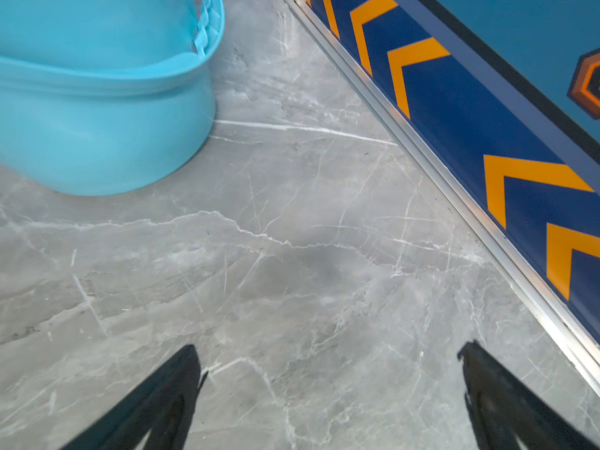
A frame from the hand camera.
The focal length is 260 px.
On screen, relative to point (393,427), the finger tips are higher.
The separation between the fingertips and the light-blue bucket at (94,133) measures 6.9 inches.
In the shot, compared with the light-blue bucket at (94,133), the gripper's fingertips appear lower.
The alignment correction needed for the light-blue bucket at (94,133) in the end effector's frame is 5.5 inches to the left and 2.2 inches up.
